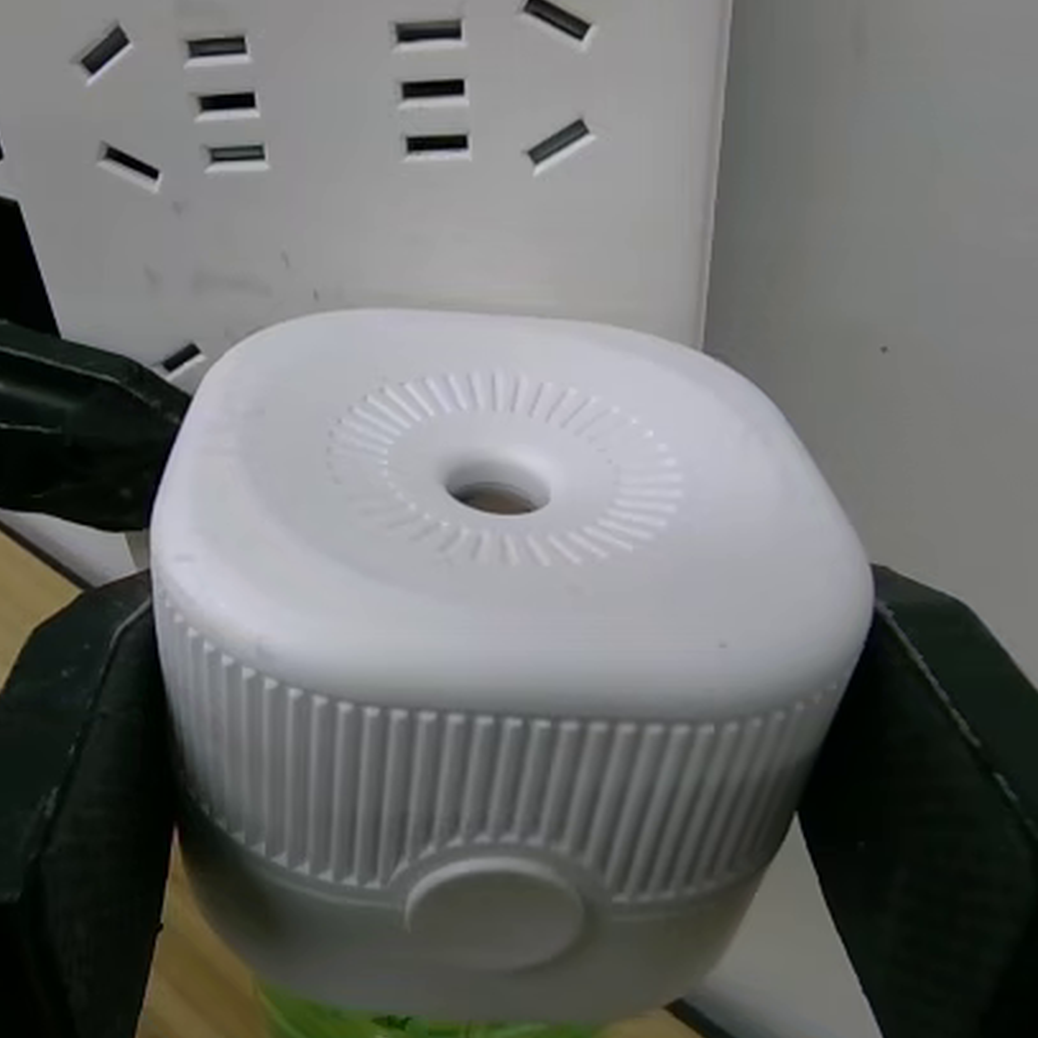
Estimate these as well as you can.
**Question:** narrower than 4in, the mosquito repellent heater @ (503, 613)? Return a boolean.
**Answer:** True

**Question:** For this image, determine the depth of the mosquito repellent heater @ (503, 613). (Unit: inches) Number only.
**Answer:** 2.7

